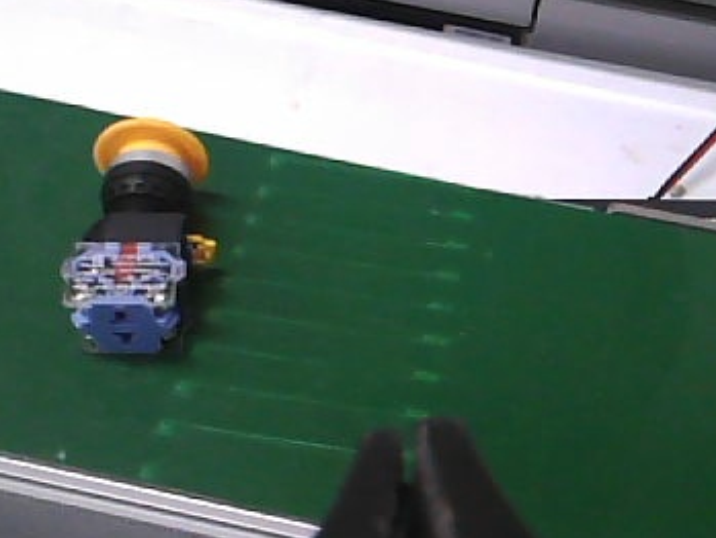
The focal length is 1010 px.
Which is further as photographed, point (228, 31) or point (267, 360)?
point (228, 31)

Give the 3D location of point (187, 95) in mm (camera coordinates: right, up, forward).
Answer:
(-85, 87, 508)

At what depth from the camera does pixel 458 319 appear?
0.34 m

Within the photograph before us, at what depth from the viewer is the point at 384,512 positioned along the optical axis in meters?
0.09

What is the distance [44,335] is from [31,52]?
0.793 ft

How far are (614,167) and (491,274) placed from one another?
16.8 centimetres

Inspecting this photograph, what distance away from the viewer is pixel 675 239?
371 mm

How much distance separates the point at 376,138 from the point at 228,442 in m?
0.23

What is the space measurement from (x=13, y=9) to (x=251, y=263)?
0.901 feet

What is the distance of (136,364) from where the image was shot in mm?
325

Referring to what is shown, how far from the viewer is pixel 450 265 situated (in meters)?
0.36

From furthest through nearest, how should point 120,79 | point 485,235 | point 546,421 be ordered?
point 120,79 > point 485,235 > point 546,421

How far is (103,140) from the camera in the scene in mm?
353

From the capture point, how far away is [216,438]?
310 millimetres

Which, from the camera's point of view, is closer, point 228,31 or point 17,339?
point 17,339

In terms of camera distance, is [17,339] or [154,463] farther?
[17,339]

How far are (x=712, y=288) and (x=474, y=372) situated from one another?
9.6 cm

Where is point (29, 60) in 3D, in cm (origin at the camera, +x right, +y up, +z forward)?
(-16.6, 10.6, 51.8)

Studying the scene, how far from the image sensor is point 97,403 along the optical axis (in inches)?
12.41

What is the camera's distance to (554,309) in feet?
1.14

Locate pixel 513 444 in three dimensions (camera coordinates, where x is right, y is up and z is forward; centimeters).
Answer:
(4.8, -5.4, 31.3)

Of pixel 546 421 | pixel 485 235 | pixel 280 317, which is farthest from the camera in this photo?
pixel 485 235

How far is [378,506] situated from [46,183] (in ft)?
1.00
